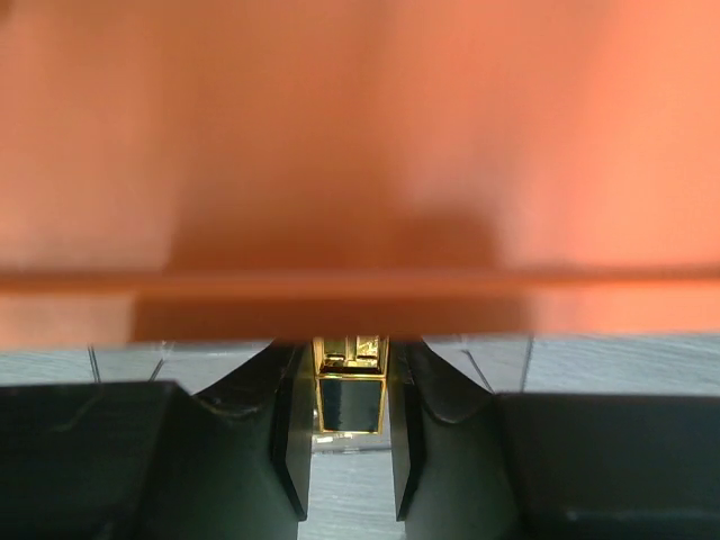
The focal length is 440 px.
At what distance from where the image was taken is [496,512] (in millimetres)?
41

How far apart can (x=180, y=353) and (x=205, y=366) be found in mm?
14

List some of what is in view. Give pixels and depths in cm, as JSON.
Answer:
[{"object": "black-and-gold lipstick case", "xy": [351, 403], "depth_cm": 13.6}]

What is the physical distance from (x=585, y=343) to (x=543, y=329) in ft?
0.71

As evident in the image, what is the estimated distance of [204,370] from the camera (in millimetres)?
227

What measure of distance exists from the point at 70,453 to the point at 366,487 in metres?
0.27

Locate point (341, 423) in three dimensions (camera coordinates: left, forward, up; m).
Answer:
(0.006, 0.139, -0.049)

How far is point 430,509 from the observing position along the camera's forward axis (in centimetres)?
7.0

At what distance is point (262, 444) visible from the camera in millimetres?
60

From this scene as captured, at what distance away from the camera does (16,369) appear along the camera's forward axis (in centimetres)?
21.5

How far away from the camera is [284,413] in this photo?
0.07 metres

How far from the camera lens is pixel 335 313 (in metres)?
0.06

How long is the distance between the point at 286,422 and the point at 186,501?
3.4cm

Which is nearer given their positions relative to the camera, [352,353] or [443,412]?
[443,412]

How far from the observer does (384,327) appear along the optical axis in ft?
0.20

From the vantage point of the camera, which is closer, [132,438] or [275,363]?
[132,438]

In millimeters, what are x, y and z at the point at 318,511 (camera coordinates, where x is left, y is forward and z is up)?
(27, 273, -151)

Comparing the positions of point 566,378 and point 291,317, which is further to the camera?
point 566,378
